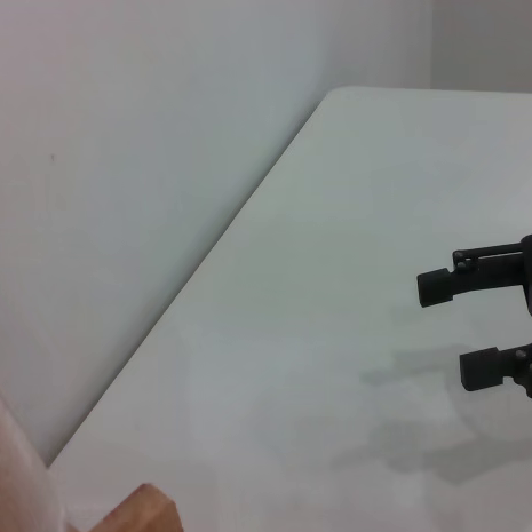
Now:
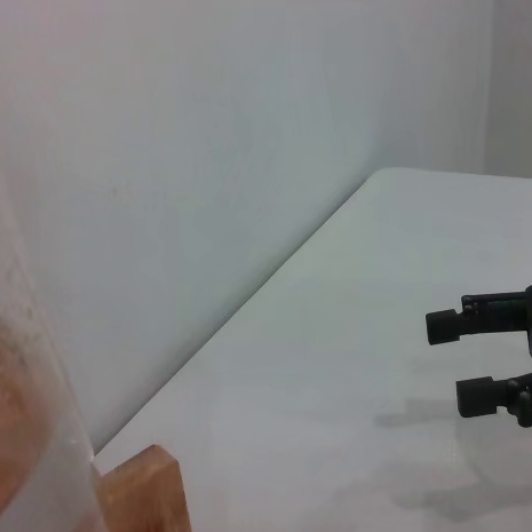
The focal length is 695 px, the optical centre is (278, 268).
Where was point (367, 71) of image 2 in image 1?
out of view
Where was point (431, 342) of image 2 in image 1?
[423, 305]
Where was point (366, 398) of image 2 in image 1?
[349, 355]
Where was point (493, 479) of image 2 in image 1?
[489, 435]
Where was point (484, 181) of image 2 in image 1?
[446, 97]
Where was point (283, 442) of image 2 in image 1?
[267, 411]
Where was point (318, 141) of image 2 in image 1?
[271, 67]
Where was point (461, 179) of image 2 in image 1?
[421, 96]
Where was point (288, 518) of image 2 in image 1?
[283, 497]
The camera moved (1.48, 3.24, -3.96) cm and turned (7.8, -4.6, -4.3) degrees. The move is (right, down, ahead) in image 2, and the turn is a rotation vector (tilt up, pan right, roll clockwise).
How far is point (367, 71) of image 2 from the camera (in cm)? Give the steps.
Match in image 1: out of view, so can't triangulate
Depth: about 73.1 cm
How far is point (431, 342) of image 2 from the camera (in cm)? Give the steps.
Match in image 1: (423, 305)
Lens distortion: small
With the camera's turn undone = (423, 305) rotated by (-7.8, 4.6, 4.3) degrees = (479, 416)
Disparity in y = 416 - 342 = 74 px
Pixels from centre = 416 - 268 = 148 px
Depth = (focal length * move down - pixels from centre * move ahead) / disparity = (695 * 3.24 - 148 * (-3.96)) / 74 = (2251.8 - (-586.08)) / 74 = 2837.88 / 74 = 38.3 cm
